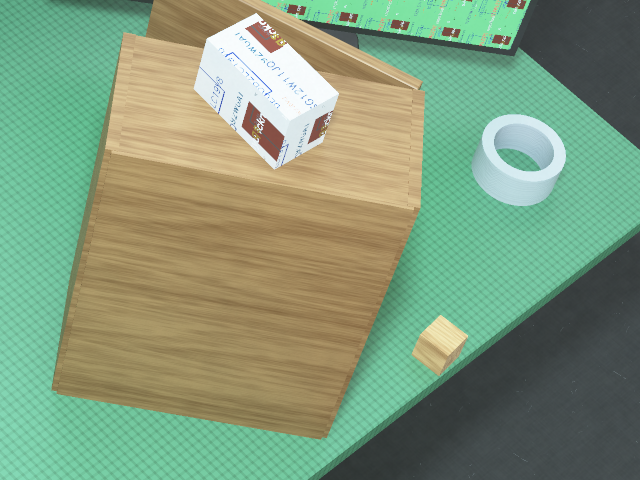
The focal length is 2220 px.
Operator: Is the block at (439, 345) less than 10 ft out from the lens? (Y/N)
Robot: Y.
Operator: Which is nearer to us in this shot, the spot at (297, 404) or the spot at (527, 345)?
Robot: The spot at (297, 404).
Operator: Quick one: the spot at (428, 157) nearer the lens than the box at (265, 90)? (Y/N)
Robot: N.
